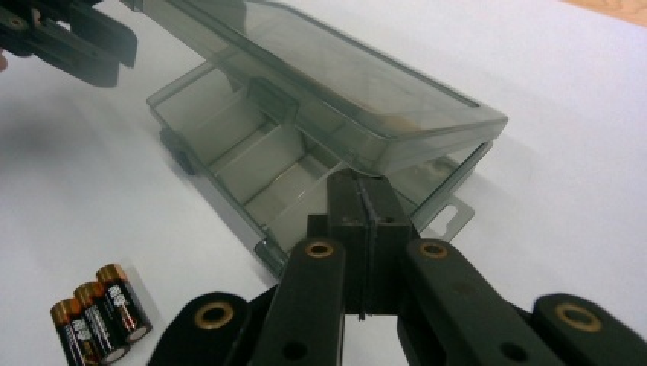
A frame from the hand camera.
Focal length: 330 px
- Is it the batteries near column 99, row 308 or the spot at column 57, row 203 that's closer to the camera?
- Looking at the batteries near column 99, row 308 and the spot at column 57, row 203, the camera sits closer to the batteries near column 99, row 308.
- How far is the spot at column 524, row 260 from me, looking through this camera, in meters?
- The camera is separated from the spot at column 524, row 260 by 0.185 meters.
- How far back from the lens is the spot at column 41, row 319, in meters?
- The camera sees the spot at column 41, row 319 at a depth of 0.205 meters.
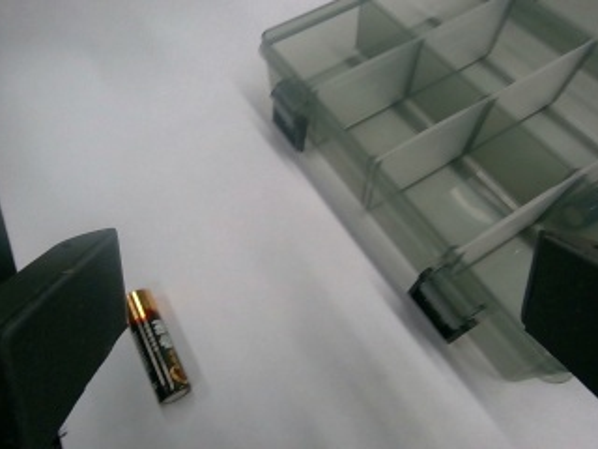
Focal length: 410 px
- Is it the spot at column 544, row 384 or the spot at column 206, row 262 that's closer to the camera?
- Looking at the spot at column 544, row 384 and the spot at column 206, row 262, the camera sits closer to the spot at column 544, row 384.
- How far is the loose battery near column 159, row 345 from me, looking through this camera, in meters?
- The camera is separated from the loose battery near column 159, row 345 by 0.167 meters.
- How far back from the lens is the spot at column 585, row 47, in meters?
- The camera sees the spot at column 585, row 47 at a depth of 0.195 meters.
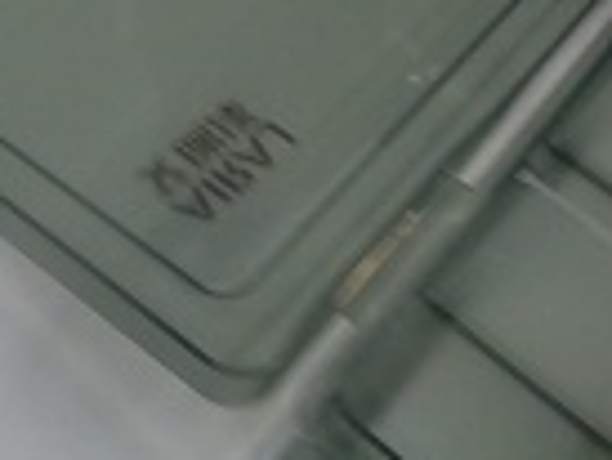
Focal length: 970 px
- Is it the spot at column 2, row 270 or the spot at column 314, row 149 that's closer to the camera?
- Looking at the spot at column 2, row 270 and the spot at column 314, row 149, the camera sits closer to the spot at column 2, row 270.
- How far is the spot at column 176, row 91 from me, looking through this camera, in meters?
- The camera is separated from the spot at column 176, row 91 by 0.191 meters.
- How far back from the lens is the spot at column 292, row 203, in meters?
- The camera sees the spot at column 292, row 203 at a depth of 0.186 meters.
